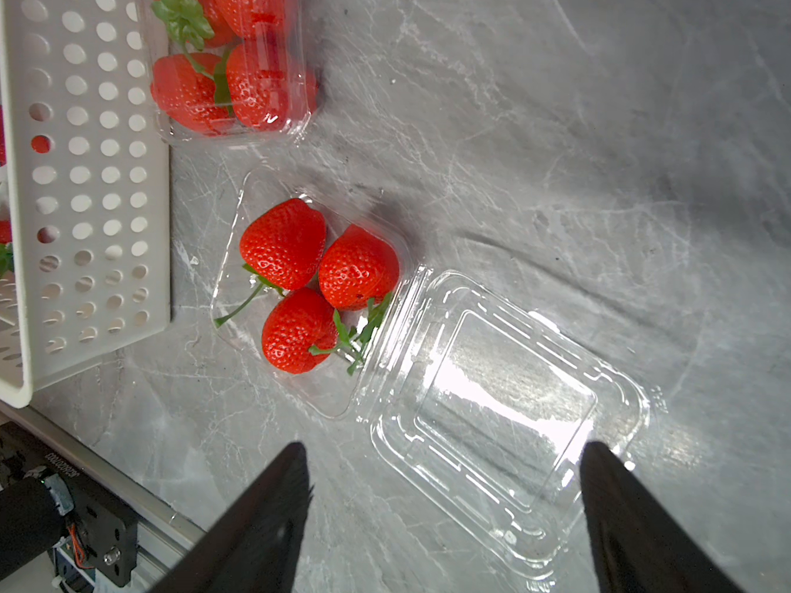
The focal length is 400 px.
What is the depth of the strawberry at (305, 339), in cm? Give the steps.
Actual size ≈ 3.6 cm
Edge pixels: (274, 308), (325, 359)
Size in pixels = √((325 − 274)² + (359 − 308)²) = 72 px
Depth = focal length × actual size / size in pixels = 400 × 3.6 / 72 = 20.0 cm
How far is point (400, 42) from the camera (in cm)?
19.5
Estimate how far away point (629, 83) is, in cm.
16.1
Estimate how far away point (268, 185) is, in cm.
23.9
